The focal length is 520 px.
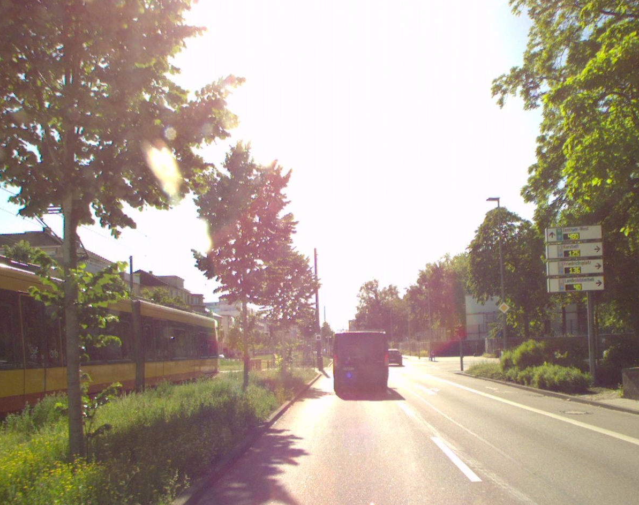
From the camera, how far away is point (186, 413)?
10504mm

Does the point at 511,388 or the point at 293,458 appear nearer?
the point at 293,458

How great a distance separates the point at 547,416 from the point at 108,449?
8667mm

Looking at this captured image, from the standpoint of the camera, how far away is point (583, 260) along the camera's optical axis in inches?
679

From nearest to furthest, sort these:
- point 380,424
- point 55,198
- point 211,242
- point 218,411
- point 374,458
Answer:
point 55,198, point 374,458, point 218,411, point 380,424, point 211,242

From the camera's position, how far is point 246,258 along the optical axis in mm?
16945

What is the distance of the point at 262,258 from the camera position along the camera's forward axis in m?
15.4

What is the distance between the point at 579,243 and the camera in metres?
17.4

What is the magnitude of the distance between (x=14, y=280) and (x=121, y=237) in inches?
240

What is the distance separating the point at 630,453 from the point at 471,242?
77.2 ft

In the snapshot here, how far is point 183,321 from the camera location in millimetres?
22326

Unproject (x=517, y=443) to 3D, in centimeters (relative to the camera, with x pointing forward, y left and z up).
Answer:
(763, -310, -293)

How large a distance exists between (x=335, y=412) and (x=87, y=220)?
754 cm

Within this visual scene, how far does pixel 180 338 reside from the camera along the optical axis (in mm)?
21708

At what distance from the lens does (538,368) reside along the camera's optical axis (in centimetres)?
1868

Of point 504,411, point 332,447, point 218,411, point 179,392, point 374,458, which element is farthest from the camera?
point 179,392

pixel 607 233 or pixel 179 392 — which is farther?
pixel 607 233

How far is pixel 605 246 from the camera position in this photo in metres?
19.0

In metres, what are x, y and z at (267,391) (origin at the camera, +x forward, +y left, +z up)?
(14.66, 1.51, -3.99)

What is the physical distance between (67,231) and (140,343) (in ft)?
40.1

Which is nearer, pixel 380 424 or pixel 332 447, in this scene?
pixel 332 447

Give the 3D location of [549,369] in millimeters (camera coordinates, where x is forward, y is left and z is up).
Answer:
(17260, -7982, -3998)

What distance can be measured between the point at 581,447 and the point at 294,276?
1876 cm
